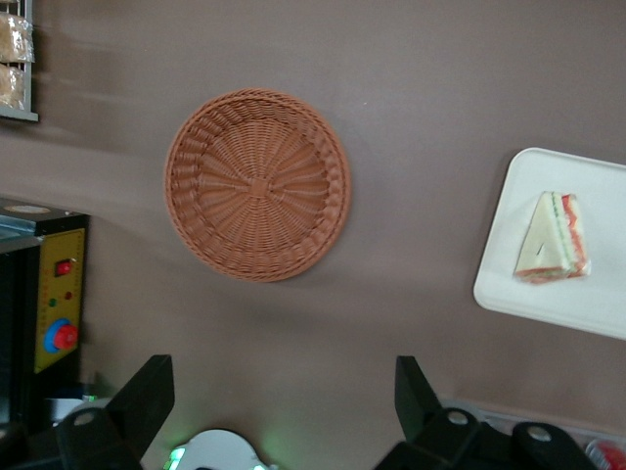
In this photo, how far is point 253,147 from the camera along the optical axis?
613 millimetres

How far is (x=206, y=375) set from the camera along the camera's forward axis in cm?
70.4

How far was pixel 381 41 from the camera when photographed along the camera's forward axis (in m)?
0.579

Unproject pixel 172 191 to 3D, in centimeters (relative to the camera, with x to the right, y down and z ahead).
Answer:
(-22.6, -7.7, 59.7)

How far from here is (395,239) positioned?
0.629m

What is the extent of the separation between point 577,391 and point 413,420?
27.49 inches

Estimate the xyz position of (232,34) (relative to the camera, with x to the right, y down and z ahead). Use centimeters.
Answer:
(-13.2, -32.5, 59.7)

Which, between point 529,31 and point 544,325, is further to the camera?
point 544,325

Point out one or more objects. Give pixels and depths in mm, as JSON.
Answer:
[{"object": "sandwich", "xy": [554, 239], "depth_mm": 547}, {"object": "tray", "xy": [528, 284], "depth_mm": 620}, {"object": "basket", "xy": [257, 184], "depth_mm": 623}]

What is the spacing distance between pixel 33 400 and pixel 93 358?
0.112m

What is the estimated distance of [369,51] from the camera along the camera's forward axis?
58.3 cm

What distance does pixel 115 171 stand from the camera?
2.141 ft

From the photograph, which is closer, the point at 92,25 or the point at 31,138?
the point at 92,25

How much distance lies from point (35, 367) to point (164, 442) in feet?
0.911

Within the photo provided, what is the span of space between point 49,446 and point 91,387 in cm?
76.6

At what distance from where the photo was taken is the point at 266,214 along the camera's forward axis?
2.064 ft

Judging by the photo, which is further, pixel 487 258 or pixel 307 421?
pixel 307 421

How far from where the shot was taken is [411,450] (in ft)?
0.278
